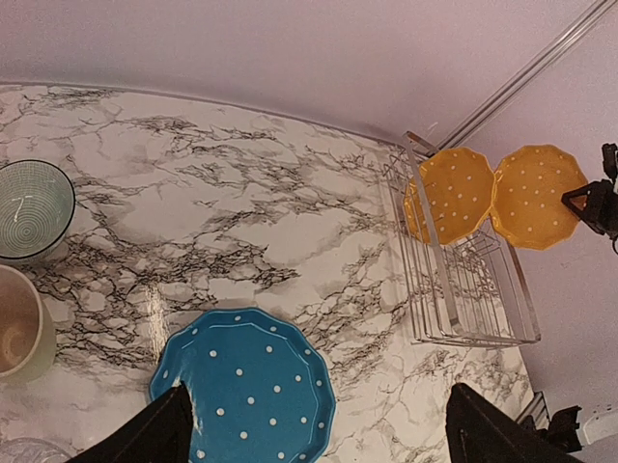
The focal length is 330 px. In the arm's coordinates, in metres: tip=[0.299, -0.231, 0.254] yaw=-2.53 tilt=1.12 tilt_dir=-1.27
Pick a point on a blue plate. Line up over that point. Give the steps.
Blue plate: pixel (254, 376)
Going straight down, the gripper lands at: (183, 416)
Error right in the image ≈ 0.069 m
Error up in the image ≈ 0.051 m
Image right, in the arm's axes = (cos(yaw), sin(yaw)) = (cos(-2.53), sin(-2.53)) = (-0.819, -0.574)
Image up, in the arm's axes = (-sin(yaw), cos(yaw)) = (0.574, -0.819)
Move = error right × image right + error up × image up = 0.069 × (-0.819, -0.574) + 0.051 × (0.574, -0.819) = (-0.027, -0.081) m
Target = tip + move = (0.299, -0.231) + (-0.027, -0.081) = (0.272, -0.312) m
Length of the move = √((-0.027)² + (-0.081)²) = 0.085 m
Lined up before the move (within 0.02 m)? 0.085 ≥ 0.02, so no
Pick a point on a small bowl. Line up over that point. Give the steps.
Small bowl: pixel (37, 193)
Going straight down, the gripper lands at: (183, 416)
Error right in the image ≈ -0.213 m
Error up in the image ≈ 0.180 m
Image right, in the arm's axes = (cos(yaw), sin(yaw)) = (cos(-2.53), sin(-2.53)) = (-0.819, -0.574)
Image up, in the arm's axes = (-sin(yaw), cos(yaw)) = (0.574, -0.819)
Move = error right × image right + error up × image up = -0.213 × (-0.819, -0.574) + 0.180 × (0.574, -0.819) = (0.278, -0.025) m
Target = tip + move = (0.299, -0.231) + (0.278, -0.025) = (0.577, -0.256) m
Length of the move = √(0.278² + (-0.025)²) = 0.279 m
Lined up before the move (within 0.02 m)? 0.279 ≥ 0.02, so no
